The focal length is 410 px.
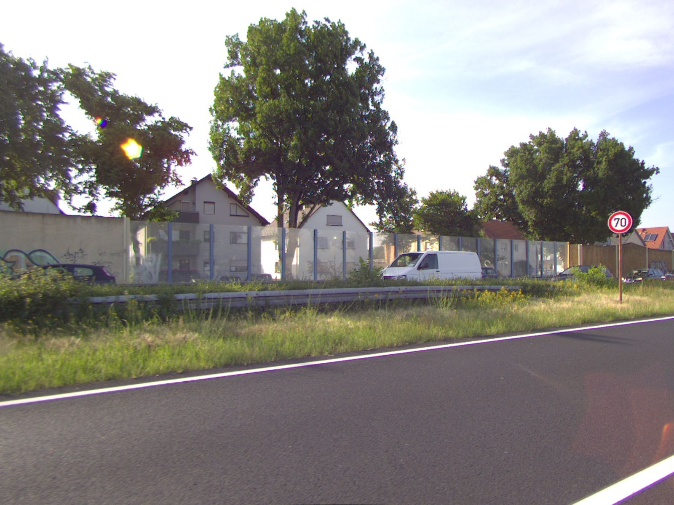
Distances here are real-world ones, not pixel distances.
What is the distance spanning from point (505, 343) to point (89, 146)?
19598mm

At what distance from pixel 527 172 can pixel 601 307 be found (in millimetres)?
32264

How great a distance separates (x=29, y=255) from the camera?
16711 mm

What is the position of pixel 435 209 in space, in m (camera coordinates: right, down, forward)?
(8.57, -3.55, 35.87)

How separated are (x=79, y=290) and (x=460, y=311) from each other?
7.56 metres

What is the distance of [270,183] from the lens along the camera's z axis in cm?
2908

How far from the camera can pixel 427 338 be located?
7.45 m

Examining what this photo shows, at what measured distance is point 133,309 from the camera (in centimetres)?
720

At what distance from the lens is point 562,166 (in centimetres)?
3673

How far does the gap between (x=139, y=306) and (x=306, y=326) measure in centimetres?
303

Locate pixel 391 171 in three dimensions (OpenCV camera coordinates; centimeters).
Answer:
(363, -514, 2745)

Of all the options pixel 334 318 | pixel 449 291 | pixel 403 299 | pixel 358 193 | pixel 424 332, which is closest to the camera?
pixel 424 332

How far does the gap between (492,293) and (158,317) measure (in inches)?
335

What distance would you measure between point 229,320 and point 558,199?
124 feet

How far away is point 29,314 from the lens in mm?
6629

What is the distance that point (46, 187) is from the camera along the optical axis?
24.8 m

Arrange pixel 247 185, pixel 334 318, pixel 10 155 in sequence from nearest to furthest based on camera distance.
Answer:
pixel 334 318 → pixel 10 155 → pixel 247 185

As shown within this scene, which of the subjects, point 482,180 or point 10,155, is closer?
point 10,155

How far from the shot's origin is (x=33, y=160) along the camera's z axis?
19.6m

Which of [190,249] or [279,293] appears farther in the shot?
[190,249]

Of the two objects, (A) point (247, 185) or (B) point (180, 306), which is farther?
(A) point (247, 185)

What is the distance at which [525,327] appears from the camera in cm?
847

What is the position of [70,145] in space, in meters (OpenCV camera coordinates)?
(-12.13, -4.69, 19.12)
